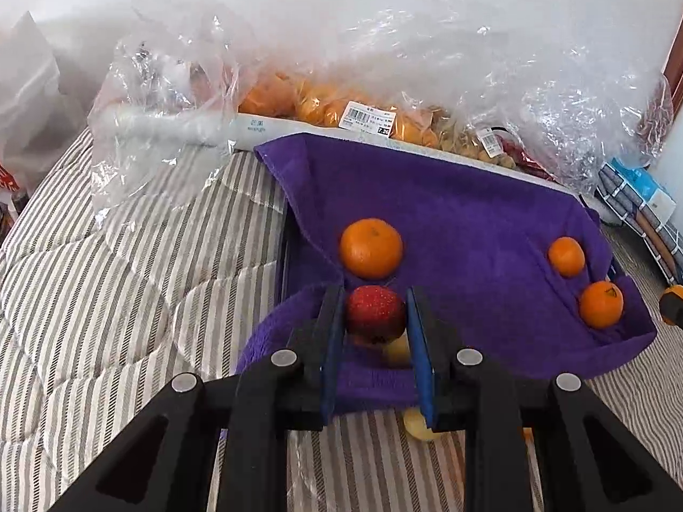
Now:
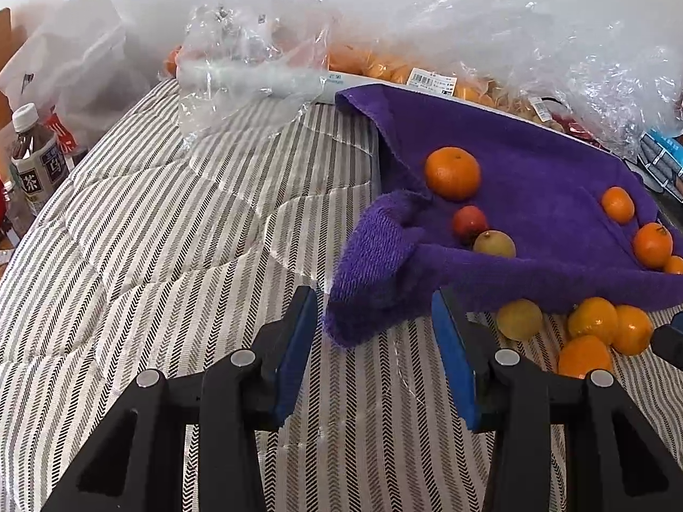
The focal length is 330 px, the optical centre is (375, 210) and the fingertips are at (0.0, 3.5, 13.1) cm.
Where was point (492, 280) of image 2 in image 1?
[394, 397]
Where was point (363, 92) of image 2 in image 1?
[282, 147]
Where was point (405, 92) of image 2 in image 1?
[331, 141]
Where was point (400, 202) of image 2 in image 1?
[302, 302]
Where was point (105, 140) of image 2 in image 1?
[32, 204]
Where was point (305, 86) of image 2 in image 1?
[220, 141]
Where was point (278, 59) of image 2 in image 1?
[190, 112]
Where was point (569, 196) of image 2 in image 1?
[512, 251]
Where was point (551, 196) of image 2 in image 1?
[491, 252]
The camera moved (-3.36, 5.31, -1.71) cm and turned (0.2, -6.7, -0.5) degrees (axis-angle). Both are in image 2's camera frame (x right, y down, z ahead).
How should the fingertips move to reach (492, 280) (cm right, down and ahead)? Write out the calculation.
Match in image 1: (394, 397)
Lens distortion: too large to triangulate
Depth by eye ≈ 15.6 cm
Right of the camera ≈ 5.9 cm
Down from the camera ≈ 3.5 cm
Offset = (right, down, depth) − fingertips = (5.9, 3.5, 15.6) − (0.0, 3.5, 13.1) = (5.9, 0.0, 2.5) cm
Would the fingertips close on that exact spot? no
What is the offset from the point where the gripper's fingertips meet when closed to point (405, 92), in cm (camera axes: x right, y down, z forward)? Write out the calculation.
Match in image 1: (331, 141)
Lens distortion: too large to triangulate
Depth by eye ≈ 29.7 cm
Right of the camera ≈ 2.9 cm
Down from the camera ≈ -11.2 cm
Offset = (right, down, depth) − fingertips = (2.9, -11.2, 29.7) − (0.0, 3.5, 13.1) = (2.9, -14.7, 16.6) cm
Would the fingertips close on that exact spot? no
